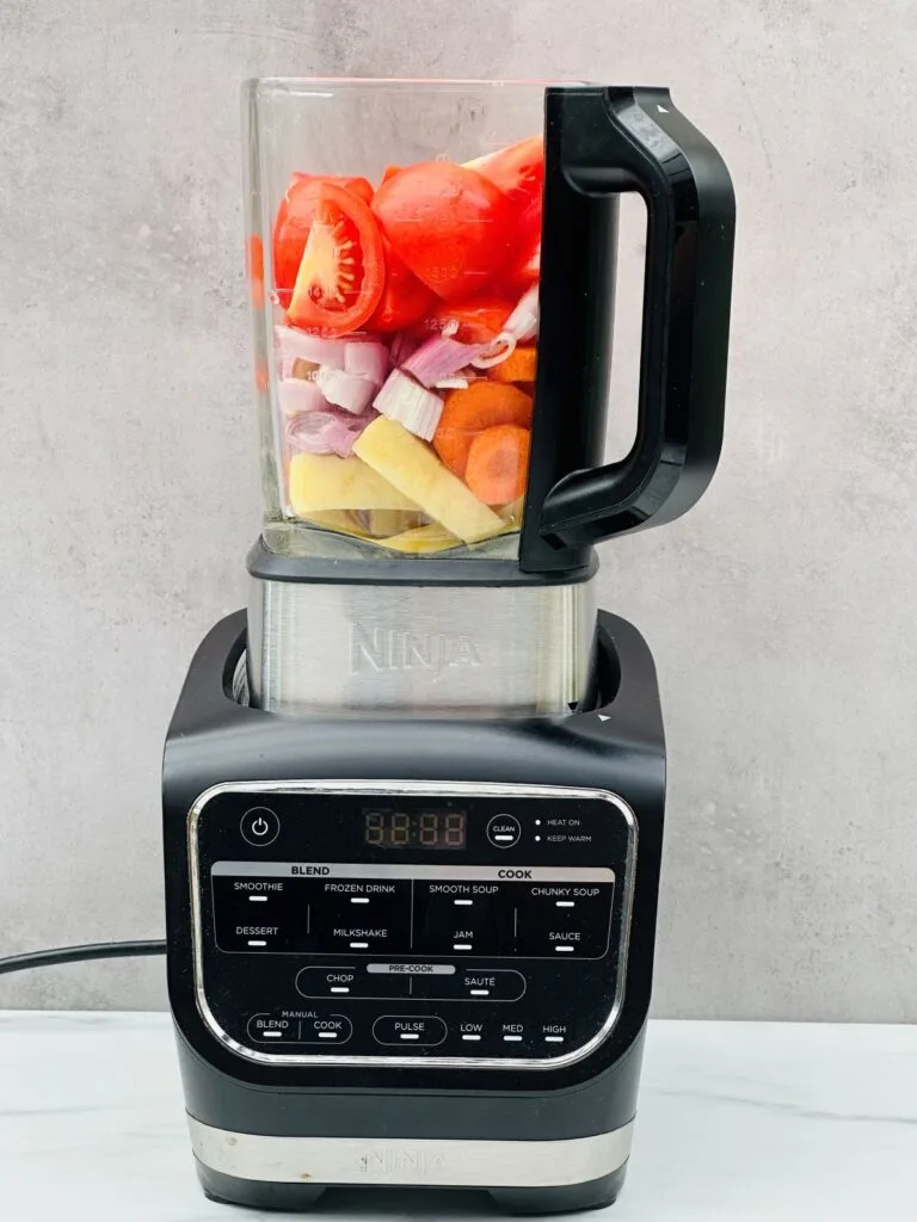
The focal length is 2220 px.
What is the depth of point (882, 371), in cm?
100.4
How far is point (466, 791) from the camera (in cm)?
81.2
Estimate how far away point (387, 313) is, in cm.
79.4
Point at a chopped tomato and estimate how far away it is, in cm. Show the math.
Location: (334, 259)
Opposite edges: (330, 183), (338, 334)
Size in pixels = √((338 - 330)² + (334 - 183)²) = 151 px
Physical size ≈ 5.4 cm
Depth = focal length · physical size / size in pixels = 2220 · 5.4 / 151 = 79.4 cm
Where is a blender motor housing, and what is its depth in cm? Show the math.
Location: (487, 994)
Opposite edges: (350, 1184), (604, 612)
Size in pixels = √((604 - 350)² + (1184 - 612)²) = 626 px
Physical size ≈ 23.4 cm
Depth = focal length · physical size / size in pixels = 2220 · 23.4 / 626 = 83.0 cm
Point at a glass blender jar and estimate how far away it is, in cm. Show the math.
Location: (460, 383)
Opposite edges: (411, 710), (504, 85)
Size in pixels = √((504 - 411)² + (710 - 85)²) = 632 px
Physical size ≈ 23.1 cm
Depth = focal length · physical size / size in pixels = 2220 · 23.1 / 632 = 81.1 cm
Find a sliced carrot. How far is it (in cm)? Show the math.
Location: (477, 418)
Opposite edges: (436, 450), (516, 389)
Size in pixels = √((516 - 436)² + (450 - 389)²) = 101 px
Physical size ≈ 3.7 cm
Depth = focal length · physical size / size in pixels = 2220 · 3.7 / 101 = 81.3 cm
